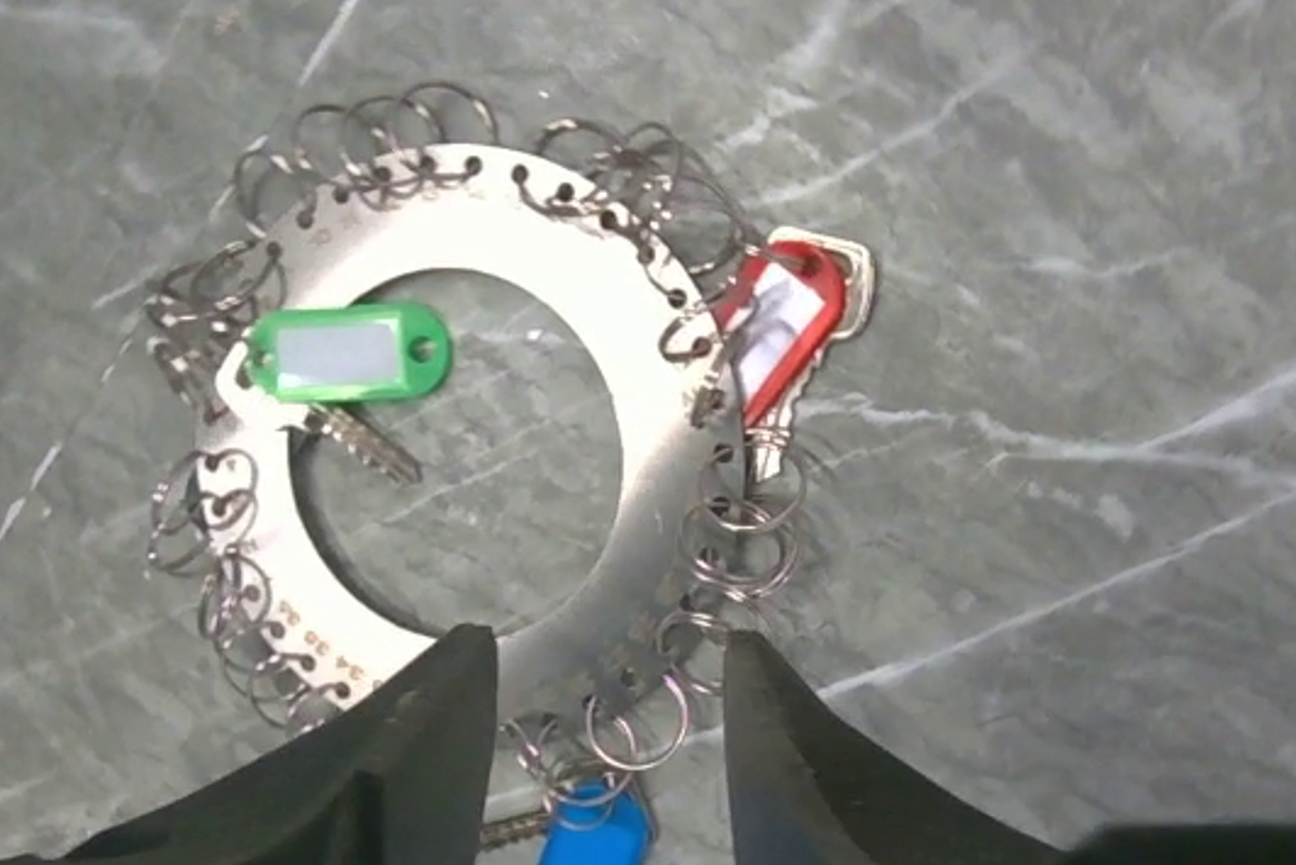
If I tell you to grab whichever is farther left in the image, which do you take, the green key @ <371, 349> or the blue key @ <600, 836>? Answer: the green key
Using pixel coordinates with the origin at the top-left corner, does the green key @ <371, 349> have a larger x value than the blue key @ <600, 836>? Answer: no
